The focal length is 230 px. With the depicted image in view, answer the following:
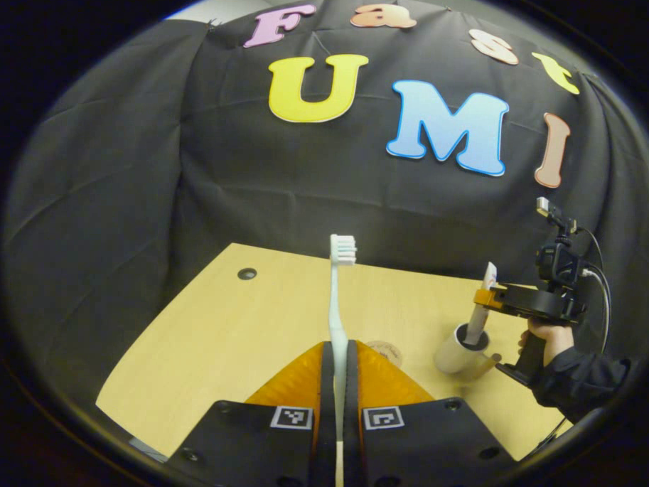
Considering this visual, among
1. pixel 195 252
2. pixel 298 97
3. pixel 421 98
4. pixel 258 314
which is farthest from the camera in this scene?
pixel 195 252

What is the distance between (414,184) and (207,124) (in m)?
0.845

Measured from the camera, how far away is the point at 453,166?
24.25 inches

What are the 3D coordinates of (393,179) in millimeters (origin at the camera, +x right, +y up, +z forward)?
(225, 242, 693)

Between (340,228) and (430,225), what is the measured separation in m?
0.322

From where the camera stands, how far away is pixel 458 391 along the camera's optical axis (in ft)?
0.956

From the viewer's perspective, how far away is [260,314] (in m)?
0.479

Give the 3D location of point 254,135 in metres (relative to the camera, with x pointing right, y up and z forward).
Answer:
(-0.263, 0.446, 0.707)

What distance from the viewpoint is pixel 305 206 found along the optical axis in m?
0.802

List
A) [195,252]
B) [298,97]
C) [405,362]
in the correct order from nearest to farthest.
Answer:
[405,362] → [298,97] → [195,252]

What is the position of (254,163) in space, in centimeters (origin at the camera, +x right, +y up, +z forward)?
(-26.0, 33.5, 75.6)

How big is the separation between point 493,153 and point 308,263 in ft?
2.497

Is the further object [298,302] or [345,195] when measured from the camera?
[345,195]

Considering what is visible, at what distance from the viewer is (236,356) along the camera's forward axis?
0.363 m

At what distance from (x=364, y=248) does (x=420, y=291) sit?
286 mm

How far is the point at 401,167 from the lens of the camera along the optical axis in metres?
0.669

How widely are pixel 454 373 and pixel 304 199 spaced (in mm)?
747

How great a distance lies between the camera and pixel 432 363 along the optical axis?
1.214 ft

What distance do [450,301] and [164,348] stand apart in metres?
0.755

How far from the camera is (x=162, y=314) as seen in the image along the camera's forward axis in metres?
0.427

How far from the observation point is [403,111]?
1.940 feet

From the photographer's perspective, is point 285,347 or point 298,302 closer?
point 285,347

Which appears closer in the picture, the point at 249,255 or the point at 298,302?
the point at 298,302
